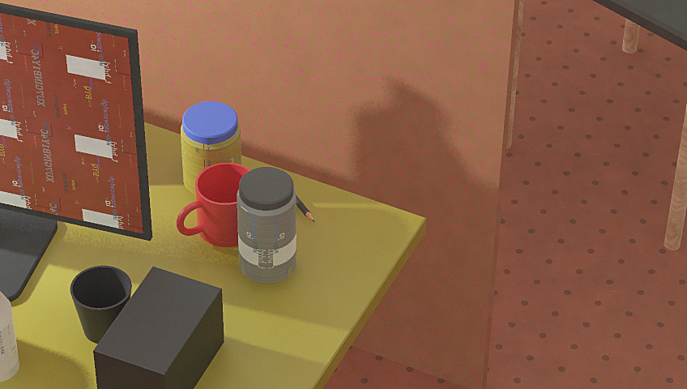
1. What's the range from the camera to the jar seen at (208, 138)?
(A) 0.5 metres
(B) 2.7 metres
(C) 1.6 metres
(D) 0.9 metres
(B)
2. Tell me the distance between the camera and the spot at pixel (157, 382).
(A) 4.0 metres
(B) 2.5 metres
(B)
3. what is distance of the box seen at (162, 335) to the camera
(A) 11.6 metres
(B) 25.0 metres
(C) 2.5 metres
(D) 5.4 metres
(C)
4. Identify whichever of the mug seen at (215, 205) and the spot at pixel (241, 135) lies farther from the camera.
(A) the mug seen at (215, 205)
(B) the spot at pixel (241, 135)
(B)
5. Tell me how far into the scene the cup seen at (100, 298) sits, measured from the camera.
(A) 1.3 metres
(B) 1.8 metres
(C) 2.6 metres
(C)
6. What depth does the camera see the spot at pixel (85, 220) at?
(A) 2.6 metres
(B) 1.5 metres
(A)
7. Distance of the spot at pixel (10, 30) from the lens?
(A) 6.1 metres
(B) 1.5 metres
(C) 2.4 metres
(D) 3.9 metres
(C)
